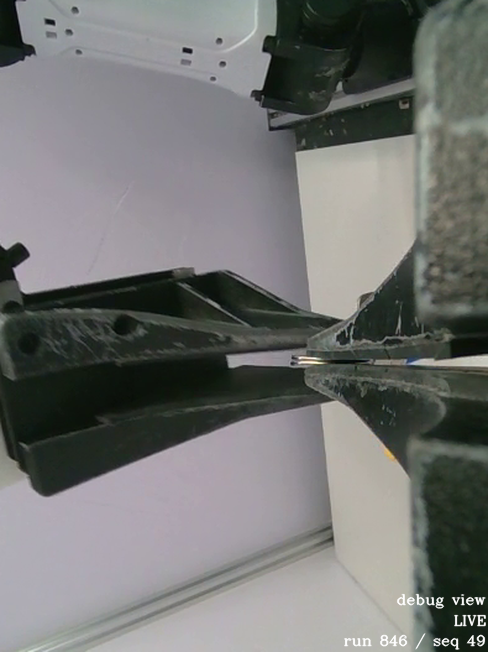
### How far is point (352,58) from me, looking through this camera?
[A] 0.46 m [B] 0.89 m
A

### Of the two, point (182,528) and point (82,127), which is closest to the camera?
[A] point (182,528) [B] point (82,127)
B

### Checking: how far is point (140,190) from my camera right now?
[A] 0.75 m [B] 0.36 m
A

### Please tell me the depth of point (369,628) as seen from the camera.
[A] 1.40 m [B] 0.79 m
B

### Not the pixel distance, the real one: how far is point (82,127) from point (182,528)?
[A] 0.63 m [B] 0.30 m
A

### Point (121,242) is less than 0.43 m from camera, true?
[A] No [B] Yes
A

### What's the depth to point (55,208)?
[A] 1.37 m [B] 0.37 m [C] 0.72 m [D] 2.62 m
C

